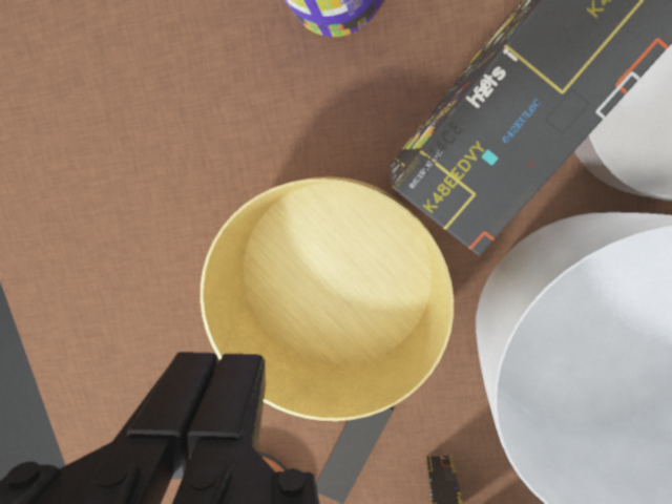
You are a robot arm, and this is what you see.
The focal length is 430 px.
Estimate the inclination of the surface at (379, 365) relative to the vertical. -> 9 degrees
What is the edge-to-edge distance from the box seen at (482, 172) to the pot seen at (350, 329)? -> 1.2 cm
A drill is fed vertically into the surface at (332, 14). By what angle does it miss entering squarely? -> 90 degrees
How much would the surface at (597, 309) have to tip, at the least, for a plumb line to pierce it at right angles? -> 0 degrees
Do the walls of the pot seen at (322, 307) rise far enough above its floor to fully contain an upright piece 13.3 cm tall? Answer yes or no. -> No
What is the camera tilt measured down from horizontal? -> 75 degrees
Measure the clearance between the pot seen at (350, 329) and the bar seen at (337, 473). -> 3.0 cm
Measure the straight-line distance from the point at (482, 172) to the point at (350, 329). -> 24.7 cm
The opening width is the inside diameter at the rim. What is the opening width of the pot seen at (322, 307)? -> 16.9 cm
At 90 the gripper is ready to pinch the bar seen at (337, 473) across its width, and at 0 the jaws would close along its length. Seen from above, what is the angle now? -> 69 degrees
